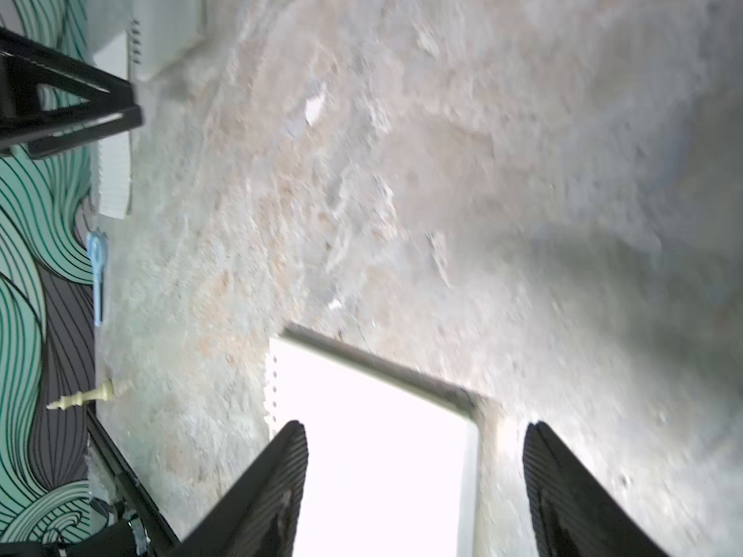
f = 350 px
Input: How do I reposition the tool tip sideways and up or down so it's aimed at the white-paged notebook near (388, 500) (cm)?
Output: left by 1.1 cm, then down by 11.1 cm
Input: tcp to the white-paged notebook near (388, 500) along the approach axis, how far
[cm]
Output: approximately 4.8 cm
